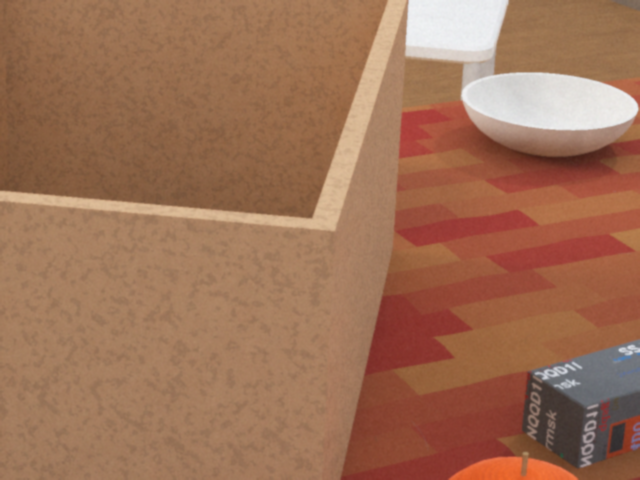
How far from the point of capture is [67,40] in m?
1.085

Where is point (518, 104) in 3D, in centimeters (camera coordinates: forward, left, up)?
(136.2, -15.5, 10.6)

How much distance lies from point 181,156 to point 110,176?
49 mm

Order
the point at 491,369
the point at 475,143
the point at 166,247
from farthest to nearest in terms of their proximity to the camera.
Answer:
the point at 475,143 → the point at 491,369 → the point at 166,247

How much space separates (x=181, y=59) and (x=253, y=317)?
1.260 ft

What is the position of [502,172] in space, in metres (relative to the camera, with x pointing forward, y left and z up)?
(1.263, -0.132, 0.049)

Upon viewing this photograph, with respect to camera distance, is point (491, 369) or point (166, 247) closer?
point (166, 247)

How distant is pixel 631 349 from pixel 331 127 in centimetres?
25.8

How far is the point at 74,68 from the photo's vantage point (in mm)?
1091

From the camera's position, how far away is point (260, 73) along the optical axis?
107.7 centimetres

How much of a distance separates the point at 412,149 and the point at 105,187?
0.901 feet

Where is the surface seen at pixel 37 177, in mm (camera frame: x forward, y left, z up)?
(1123, 182, 40)

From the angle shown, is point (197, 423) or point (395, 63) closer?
point (197, 423)

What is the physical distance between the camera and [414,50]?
2.810 meters

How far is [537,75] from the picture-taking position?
4.487 feet

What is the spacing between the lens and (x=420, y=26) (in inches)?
113.74

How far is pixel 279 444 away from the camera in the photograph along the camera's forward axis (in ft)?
2.462

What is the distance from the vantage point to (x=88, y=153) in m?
1.112

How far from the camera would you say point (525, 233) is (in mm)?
1160

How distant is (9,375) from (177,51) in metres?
0.371

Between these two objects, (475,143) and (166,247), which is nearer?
(166,247)

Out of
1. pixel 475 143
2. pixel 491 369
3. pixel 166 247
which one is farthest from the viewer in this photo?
pixel 475 143

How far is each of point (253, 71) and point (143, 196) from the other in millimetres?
113
